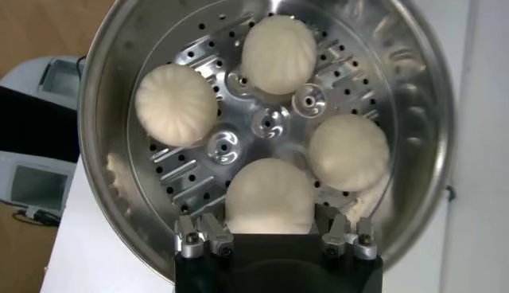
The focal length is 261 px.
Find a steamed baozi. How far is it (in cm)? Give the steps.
Pixel: (269, 197)
Edges: (226, 196), (315, 196)
Size in pixels = 315 - 226 = 89 px
Actual size: about 7.7 cm
Distance = focal length * actual size / size in pixels = 261 * 7.7 / 89 = 22.6 cm
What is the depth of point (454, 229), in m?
0.412
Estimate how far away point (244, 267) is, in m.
0.133
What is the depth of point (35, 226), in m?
1.050
